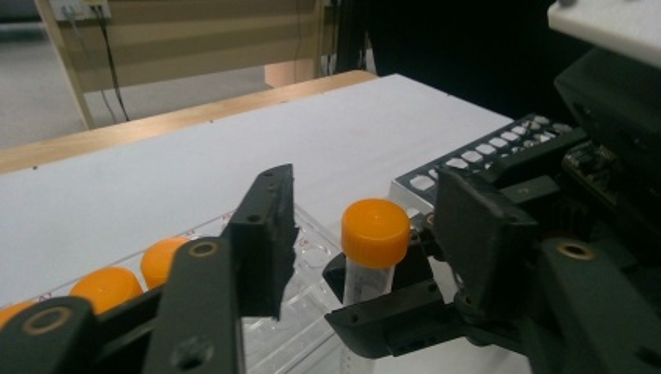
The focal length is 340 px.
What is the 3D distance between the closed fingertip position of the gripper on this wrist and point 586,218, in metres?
0.078

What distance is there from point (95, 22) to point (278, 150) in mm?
1272

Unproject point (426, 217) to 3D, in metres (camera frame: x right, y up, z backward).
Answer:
(0.067, -0.021, -0.231)

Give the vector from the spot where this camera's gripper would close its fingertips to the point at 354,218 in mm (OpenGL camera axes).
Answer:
(-3, -3, 7)

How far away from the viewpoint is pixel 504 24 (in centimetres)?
103.7

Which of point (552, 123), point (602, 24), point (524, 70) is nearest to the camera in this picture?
point (602, 24)

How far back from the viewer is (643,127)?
0.094m

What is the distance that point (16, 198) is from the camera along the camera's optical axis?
315mm

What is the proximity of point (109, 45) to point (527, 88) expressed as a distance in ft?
4.935

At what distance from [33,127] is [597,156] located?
7.788ft

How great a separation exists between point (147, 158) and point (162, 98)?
192.3cm

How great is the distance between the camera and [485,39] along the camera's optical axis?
1.105 metres

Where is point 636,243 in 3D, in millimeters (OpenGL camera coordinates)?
(89, -17, -97)

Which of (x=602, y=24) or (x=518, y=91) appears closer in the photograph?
(x=602, y=24)

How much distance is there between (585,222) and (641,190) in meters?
0.018

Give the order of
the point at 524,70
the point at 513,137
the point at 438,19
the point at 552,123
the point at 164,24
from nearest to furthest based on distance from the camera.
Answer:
the point at 513,137, the point at 552,123, the point at 524,70, the point at 438,19, the point at 164,24

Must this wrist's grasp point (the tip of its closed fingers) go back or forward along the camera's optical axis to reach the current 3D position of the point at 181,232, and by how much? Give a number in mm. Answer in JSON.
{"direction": "forward", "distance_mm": 181}

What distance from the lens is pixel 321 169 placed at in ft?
1.285

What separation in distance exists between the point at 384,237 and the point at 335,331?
0.128ft

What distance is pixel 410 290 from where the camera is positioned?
109mm

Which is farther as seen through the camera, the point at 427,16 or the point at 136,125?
the point at 427,16

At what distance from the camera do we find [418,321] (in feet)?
0.354

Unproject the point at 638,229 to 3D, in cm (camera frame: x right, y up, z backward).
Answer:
(9.0, -1.3, -9.7)

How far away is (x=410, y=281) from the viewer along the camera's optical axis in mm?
135

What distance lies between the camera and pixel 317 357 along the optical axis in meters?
0.217

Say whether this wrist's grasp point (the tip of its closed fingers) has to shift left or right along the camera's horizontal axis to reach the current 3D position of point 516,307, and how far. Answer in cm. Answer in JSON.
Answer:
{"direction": "right", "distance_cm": 3.2}

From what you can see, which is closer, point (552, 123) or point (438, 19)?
point (552, 123)
